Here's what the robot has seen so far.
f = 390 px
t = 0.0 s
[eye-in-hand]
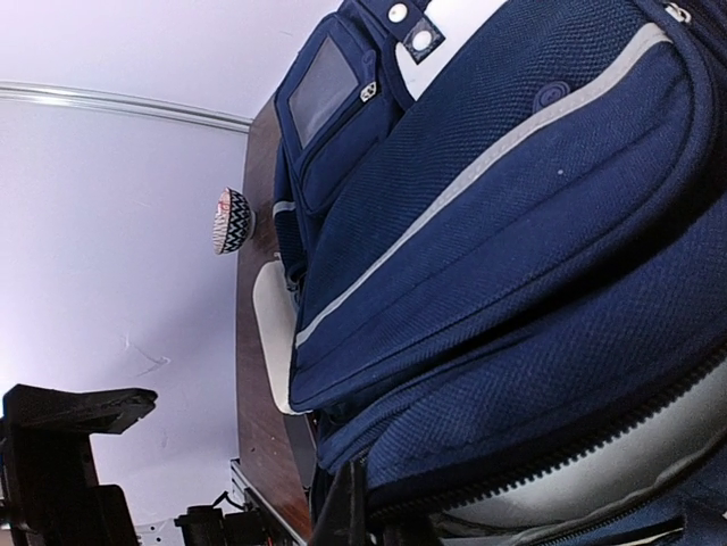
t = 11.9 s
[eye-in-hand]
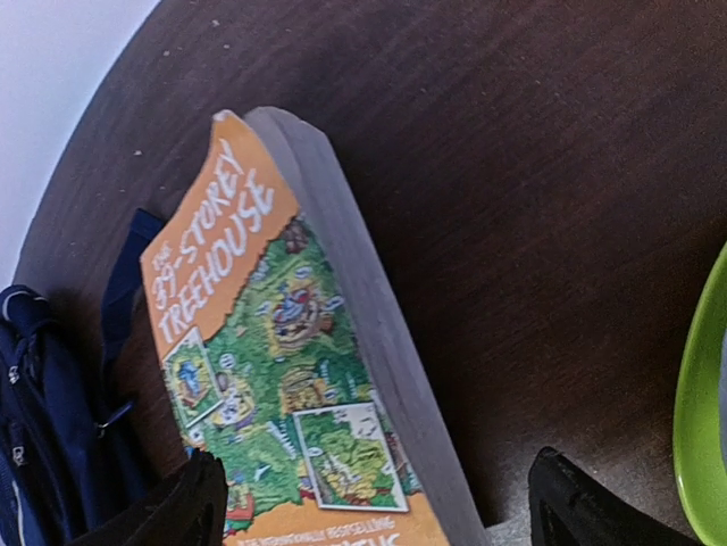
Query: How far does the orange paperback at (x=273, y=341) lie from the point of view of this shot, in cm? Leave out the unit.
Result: 13.8
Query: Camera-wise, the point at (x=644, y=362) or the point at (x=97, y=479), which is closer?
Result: point at (x=644, y=362)
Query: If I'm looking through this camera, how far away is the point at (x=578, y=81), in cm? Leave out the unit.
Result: 12.4
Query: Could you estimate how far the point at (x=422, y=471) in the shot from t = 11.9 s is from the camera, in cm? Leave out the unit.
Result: 10.5
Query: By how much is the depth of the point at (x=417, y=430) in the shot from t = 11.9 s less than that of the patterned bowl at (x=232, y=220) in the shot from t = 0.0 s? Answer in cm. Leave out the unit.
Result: 46.4
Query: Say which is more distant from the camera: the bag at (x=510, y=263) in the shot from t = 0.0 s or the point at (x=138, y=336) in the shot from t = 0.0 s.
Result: point at (x=138, y=336) in the shot from t = 0.0 s
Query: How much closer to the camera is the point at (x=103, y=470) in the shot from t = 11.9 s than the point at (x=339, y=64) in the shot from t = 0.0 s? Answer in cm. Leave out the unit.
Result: 7.9
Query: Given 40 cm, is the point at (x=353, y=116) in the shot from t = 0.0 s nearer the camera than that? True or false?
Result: true
